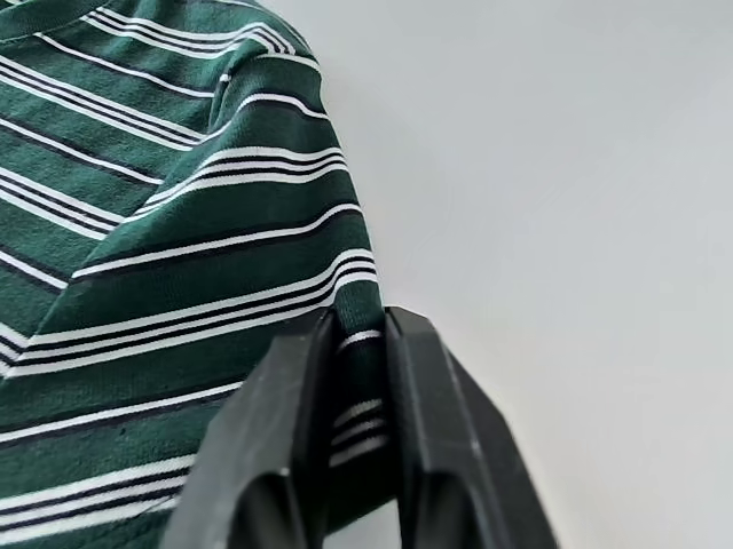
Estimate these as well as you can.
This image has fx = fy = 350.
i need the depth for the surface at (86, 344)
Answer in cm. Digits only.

8.7

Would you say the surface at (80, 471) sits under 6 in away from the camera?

Yes.

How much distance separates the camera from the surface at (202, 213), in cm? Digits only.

9.6

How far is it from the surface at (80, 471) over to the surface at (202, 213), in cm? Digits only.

6.8

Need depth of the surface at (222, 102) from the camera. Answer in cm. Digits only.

11.9

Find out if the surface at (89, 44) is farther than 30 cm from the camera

No.

